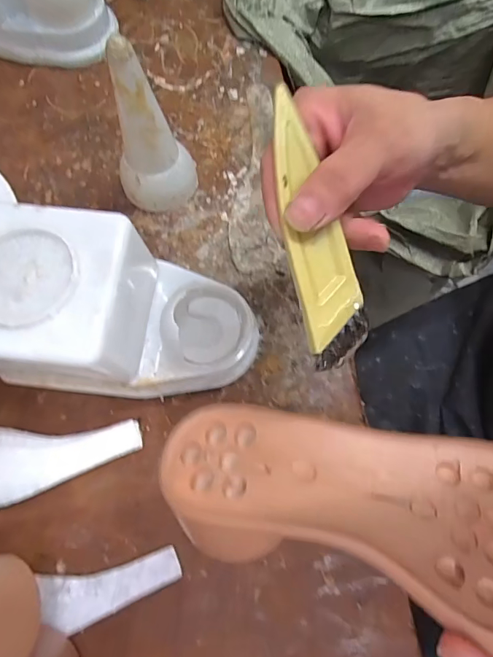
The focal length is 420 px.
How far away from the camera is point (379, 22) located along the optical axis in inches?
19.53

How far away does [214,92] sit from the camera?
43.1cm

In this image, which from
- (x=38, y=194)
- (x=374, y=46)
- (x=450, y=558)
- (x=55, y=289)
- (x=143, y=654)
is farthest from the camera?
(x=374, y=46)

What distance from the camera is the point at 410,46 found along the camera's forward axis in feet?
1.771

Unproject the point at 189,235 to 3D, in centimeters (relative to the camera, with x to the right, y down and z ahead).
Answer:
(-5.3, -8.9, 39.0)

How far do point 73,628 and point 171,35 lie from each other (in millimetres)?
554

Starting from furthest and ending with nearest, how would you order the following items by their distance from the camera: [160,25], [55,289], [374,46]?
[374,46] → [160,25] → [55,289]

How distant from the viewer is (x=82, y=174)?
0.408 m

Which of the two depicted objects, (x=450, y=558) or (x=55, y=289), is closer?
(x=450, y=558)

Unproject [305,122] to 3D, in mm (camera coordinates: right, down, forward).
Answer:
(30, -103, 201)

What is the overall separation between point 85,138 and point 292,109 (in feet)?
0.986

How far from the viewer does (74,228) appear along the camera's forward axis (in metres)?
0.264

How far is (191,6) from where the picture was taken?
462 millimetres

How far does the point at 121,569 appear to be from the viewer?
324 millimetres

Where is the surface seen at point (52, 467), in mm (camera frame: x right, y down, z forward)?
(-145, 102, 332)

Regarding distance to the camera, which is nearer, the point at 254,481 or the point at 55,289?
the point at 254,481

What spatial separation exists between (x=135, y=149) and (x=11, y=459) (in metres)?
0.258

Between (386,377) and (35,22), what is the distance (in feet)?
1.745

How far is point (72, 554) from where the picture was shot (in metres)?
0.327

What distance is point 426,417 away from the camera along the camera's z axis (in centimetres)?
47.0

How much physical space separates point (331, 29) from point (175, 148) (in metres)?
0.313

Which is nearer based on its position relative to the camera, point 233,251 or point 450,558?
point 450,558

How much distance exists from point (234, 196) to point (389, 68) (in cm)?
38.7
